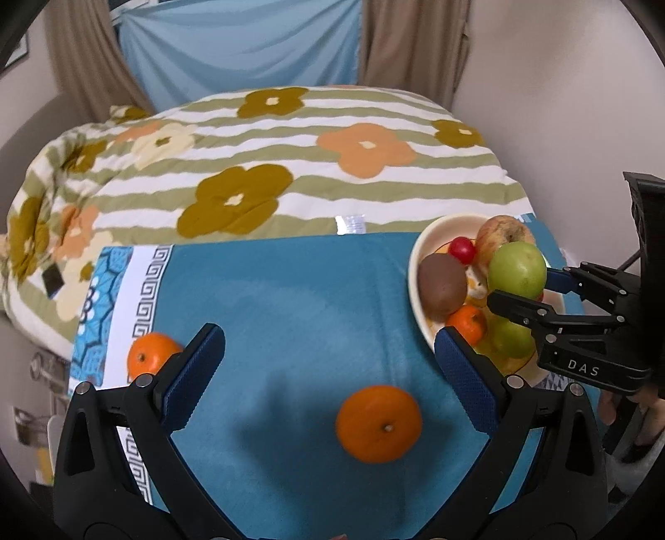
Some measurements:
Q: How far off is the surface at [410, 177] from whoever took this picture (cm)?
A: Roughly 63.4 centimetres.
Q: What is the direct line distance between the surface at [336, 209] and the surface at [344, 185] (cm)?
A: Looks like 8.6 centimetres.
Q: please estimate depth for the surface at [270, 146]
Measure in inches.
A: 26.7 inches, roughly.
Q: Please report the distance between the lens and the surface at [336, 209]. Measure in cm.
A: It's about 55.9 centimetres away.
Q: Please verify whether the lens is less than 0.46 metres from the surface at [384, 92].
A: No
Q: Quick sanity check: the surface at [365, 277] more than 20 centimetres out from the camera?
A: Yes
